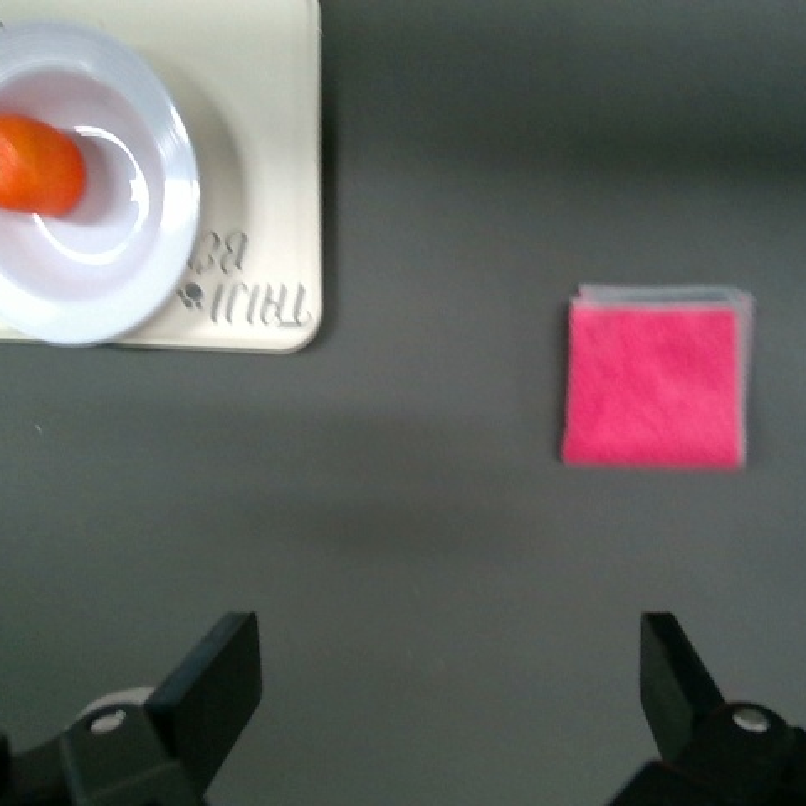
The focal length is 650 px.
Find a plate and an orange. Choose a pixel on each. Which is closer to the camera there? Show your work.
Plate: at (131, 271), depth ~ 49.6 cm
Orange: at (22, 163), depth ~ 43.7 cm
Compare the depths: 43.7 < 49.6
Answer: orange
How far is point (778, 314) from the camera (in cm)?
43.5
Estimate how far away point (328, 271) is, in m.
0.476
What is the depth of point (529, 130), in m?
0.440
